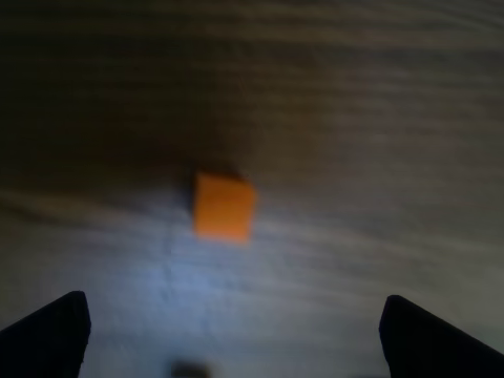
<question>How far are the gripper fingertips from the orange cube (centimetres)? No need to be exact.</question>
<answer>Approx. 7 cm</answer>
